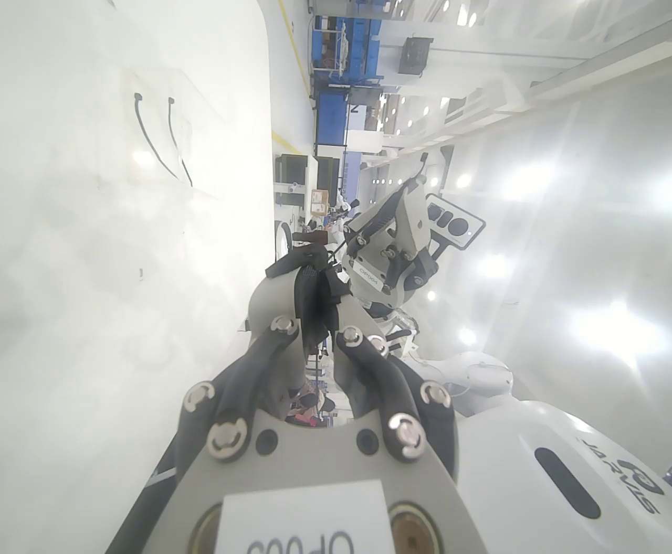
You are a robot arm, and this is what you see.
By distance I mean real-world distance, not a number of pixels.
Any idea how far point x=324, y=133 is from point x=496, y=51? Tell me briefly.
Around 11.0 feet, point to point.

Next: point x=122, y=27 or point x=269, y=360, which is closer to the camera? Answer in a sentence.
The nearer one is point x=269, y=360.

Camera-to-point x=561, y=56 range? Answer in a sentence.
It's about 12.3 feet away.

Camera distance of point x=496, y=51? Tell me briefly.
Roughly 13.7 feet from the viewpoint.

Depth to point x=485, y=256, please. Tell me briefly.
Looks like 15.5 feet.

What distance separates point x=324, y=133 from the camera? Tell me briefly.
Looks like 17.3 feet.

